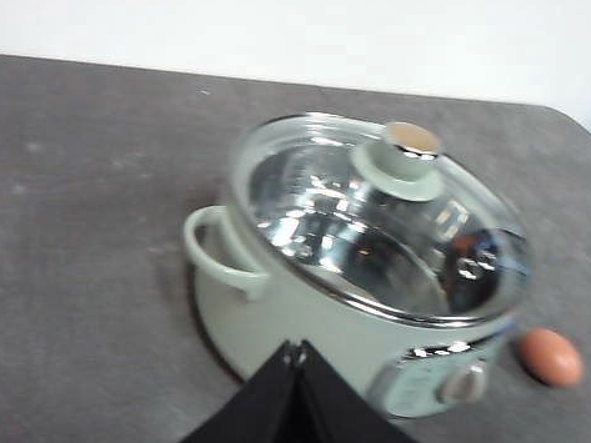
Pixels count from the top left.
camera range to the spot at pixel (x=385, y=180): 0.387m
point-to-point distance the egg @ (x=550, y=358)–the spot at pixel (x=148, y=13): 0.622m
